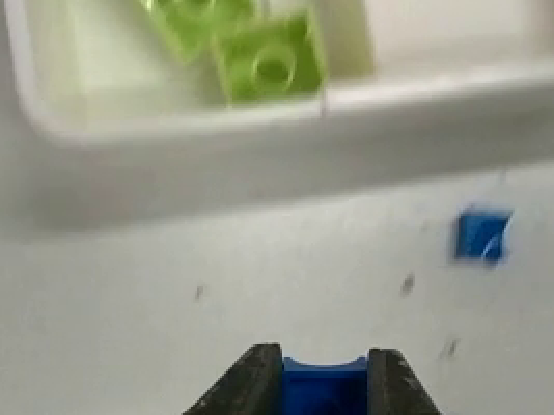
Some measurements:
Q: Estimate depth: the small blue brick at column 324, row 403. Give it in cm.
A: 14.0 cm
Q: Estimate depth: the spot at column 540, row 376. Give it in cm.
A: 27.5 cm
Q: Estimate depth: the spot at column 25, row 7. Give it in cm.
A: 21.6 cm
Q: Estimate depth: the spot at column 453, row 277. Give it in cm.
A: 27.7 cm
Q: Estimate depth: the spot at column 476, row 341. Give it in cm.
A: 27.4 cm
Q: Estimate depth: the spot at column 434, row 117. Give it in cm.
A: 27.6 cm
